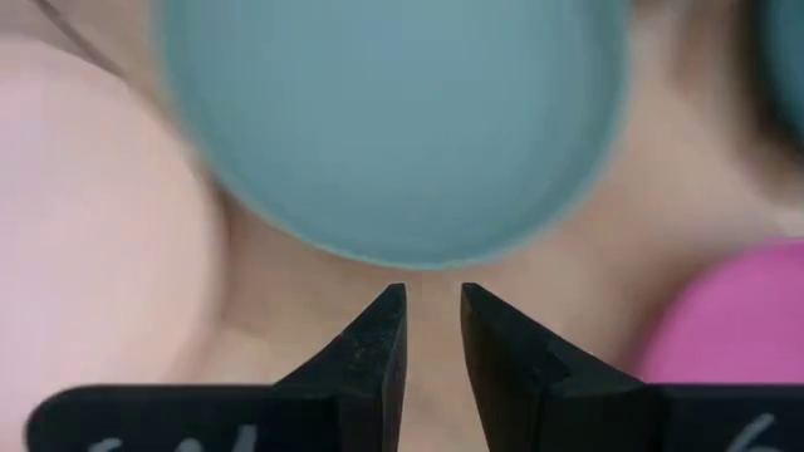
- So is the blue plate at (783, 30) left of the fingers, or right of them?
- right
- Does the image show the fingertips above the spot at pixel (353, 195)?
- no
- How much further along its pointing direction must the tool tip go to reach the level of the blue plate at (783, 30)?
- 19.4cm
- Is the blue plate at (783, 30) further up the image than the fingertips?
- yes
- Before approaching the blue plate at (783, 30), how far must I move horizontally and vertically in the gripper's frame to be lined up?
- right: 23.5cm and up: 8.3cm
